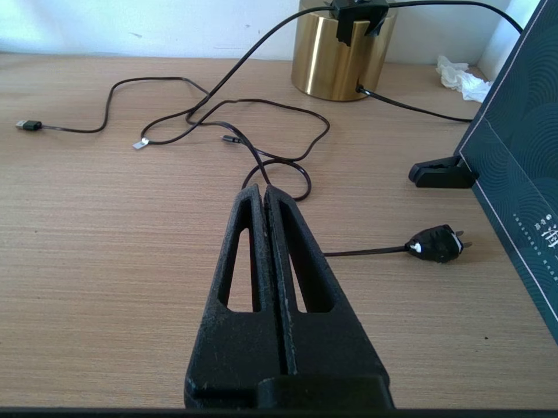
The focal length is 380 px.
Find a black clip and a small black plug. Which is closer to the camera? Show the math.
Black clip: pixel (445, 173), depth: about 40.5 cm
Small black plug: pixel (435, 244), depth: about 34.2 cm
Depths: 34.2 < 40.5
Closer to the camera: small black plug
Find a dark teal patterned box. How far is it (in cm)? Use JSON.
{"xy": [520, 147], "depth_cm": 34.4}
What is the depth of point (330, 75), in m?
0.494
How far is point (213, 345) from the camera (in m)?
0.072
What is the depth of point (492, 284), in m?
0.330
